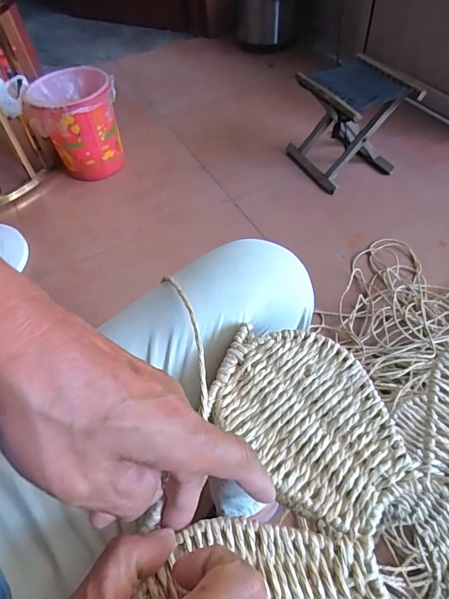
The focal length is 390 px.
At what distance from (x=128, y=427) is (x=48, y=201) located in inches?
49.08

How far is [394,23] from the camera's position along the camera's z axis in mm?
1432

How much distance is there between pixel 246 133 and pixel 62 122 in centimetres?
61.1

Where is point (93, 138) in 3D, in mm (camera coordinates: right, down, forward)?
(-385, -472, 1137)

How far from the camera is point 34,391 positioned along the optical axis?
155 mm

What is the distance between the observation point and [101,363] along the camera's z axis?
175 mm

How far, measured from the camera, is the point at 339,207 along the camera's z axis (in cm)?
109.3

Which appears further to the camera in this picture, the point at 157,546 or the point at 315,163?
the point at 315,163

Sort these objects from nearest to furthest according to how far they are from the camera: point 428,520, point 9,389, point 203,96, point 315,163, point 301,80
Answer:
point 9,389, point 428,520, point 301,80, point 315,163, point 203,96

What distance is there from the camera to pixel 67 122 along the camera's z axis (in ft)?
3.560

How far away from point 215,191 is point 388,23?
983 mm

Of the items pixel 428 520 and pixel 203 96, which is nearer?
pixel 428 520

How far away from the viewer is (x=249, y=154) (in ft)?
4.183

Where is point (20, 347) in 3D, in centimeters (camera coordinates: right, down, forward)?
(-8.4, 2.0, 15.9)

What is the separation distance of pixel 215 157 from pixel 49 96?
1.755 ft

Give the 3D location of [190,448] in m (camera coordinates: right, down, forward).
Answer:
(-0.016, 0.072, 0.186)

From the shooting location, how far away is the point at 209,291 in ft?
1.098

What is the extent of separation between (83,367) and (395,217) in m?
1.065

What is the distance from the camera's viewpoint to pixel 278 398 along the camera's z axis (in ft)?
0.931

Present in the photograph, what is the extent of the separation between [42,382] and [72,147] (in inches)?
45.70

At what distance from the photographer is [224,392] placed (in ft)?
0.952

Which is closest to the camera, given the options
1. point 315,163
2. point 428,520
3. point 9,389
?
point 9,389
